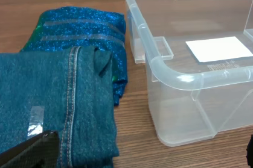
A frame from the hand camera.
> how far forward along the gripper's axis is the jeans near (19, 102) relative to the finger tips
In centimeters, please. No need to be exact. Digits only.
10
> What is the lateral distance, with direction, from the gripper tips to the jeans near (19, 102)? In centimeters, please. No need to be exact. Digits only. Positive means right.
-14
